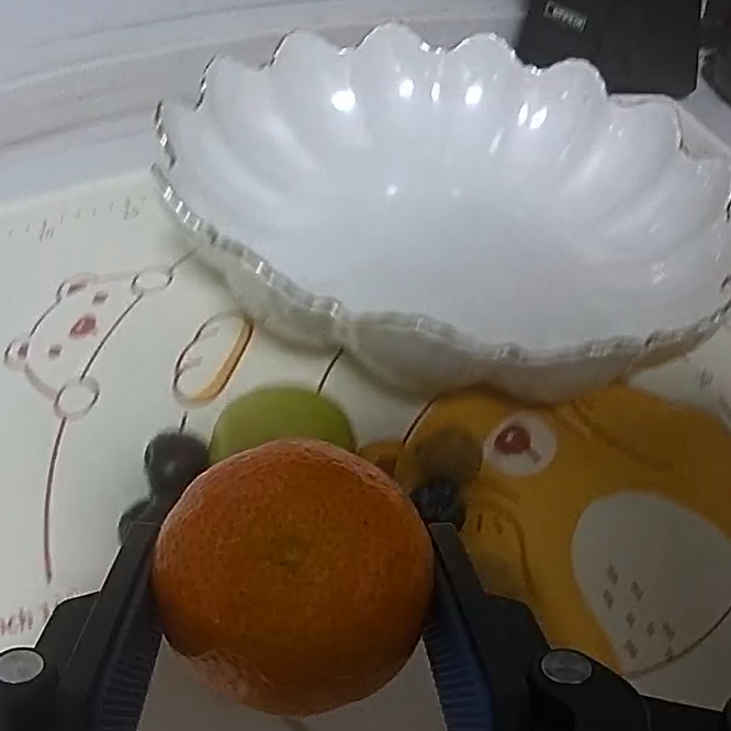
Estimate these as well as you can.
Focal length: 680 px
Q: Starting at the camera, which would the arm touch after the shorter straight move, the blueberry located at (173, 452) or the small orange fruit located at (295, 561)? Format: JSON
A: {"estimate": "the small orange fruit"}
Q: If a ripple spread out evenly in all directions from the camera, which object would it pass first, the green fruit located at (277, 412) or the small orange fruit located at (295, 561)? Format: JSON
A: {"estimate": "the small orange fruit"}
Q: If the image were flipped so that left becomes right, which side of the blueberry located at (173, 452) would the small orange fruit located at (295, 561) be on, right or left? Format: JSON
A: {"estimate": "left"}
Q: If the blueberry located at (173, 452) and the small orange fruit located at (295, 561) swapped places, on which side of the blueberry located at (173, 452) would the small orange fruit located at (295, 561) then be in the image, right or left? Format: JSON
A: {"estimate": "left"}
